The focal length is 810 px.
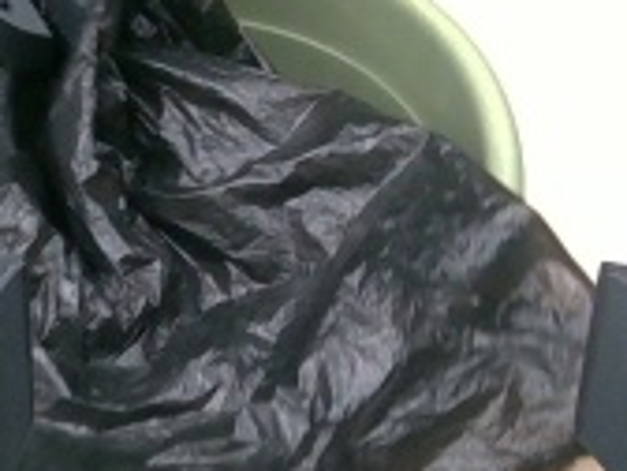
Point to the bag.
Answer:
[240, 319]

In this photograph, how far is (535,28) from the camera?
0.56 m

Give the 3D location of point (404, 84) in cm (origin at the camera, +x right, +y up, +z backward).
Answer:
(2.6, 4.5, -24.7)

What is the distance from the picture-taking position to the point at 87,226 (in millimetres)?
177

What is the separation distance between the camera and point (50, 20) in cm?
20.4

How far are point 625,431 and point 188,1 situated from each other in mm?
171

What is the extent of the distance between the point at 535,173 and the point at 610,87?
0.09 metres

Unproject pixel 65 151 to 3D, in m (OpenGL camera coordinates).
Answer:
(-0.058, 0.019, -0.184)

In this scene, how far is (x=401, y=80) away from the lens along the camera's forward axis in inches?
9.77

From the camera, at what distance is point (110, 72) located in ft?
0.64

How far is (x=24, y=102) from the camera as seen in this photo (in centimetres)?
19.5

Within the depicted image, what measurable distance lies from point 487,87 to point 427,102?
32mm

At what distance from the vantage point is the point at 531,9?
57.0 centimetres

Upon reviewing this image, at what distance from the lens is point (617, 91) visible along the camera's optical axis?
1.672 feet

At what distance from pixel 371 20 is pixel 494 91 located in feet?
0.20
